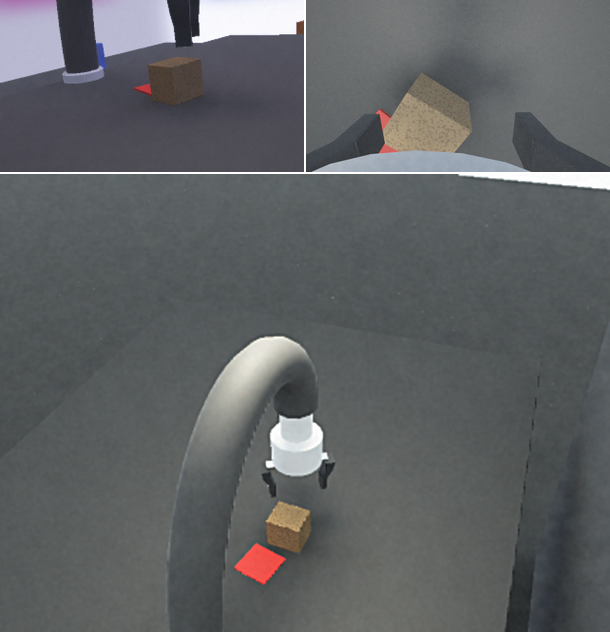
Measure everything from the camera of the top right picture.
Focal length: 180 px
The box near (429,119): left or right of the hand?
left
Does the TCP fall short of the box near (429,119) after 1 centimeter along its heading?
yes
